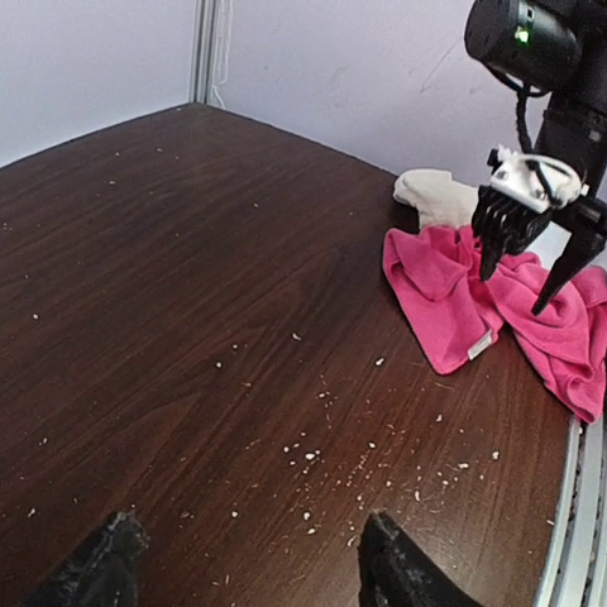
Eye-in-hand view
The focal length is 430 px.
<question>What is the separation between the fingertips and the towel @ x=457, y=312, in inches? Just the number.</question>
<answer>13.1</answer>
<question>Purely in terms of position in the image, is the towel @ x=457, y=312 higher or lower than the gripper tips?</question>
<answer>higher</answer>
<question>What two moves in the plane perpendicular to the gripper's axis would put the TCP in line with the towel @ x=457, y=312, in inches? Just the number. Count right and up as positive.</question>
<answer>7.6, -2.2</answer>
